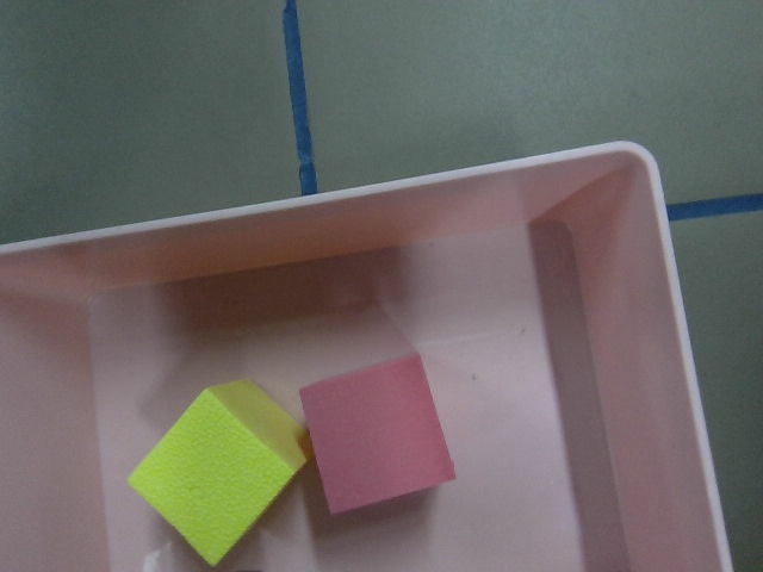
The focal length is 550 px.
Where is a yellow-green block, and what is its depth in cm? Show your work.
Pixel: (231, 452)
Endpoints: (170, 522), (276, 402)
Span in pixels = sqrt((276 - 170)**2 + (522 - 402)**2) = 160 px
Physical span ~ 8.2 cm
Distance from the camera = focal length * physical span / span in pixels = 550 * 8.2 / 160 = 28.2 cm
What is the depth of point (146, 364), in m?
0.34
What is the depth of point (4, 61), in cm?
37.1
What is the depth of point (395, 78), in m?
0.35
